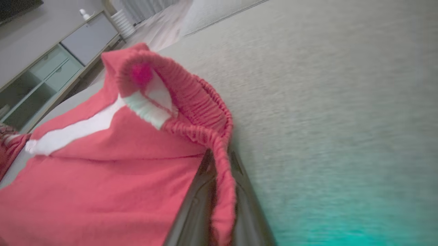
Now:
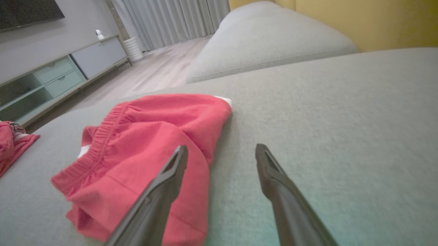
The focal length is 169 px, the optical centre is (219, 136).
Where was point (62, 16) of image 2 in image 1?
[40, 2]
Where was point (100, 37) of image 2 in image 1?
[85, 17]
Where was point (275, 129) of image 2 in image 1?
[318, 71]
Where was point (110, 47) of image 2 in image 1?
[98, 26]
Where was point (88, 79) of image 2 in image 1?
[85, 66]
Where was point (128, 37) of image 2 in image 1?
[115, 10]
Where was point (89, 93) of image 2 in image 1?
[90, 81]
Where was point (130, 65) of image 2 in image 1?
[123, 42]
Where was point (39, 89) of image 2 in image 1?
[40, 86]
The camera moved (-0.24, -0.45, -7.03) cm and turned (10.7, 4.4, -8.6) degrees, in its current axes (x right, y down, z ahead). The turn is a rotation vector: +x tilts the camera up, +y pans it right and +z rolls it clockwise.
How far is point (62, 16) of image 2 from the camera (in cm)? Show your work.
Same point in image 1: (40, 2)
Lens distortion: too large to triangulate
Depth by eye ≈ 196.2 cm
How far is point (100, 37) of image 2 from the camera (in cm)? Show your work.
Same point in image 1: (85, 17)
Lens distortion: too large to triangulate
Depth by eye ≈ 235.2 cm
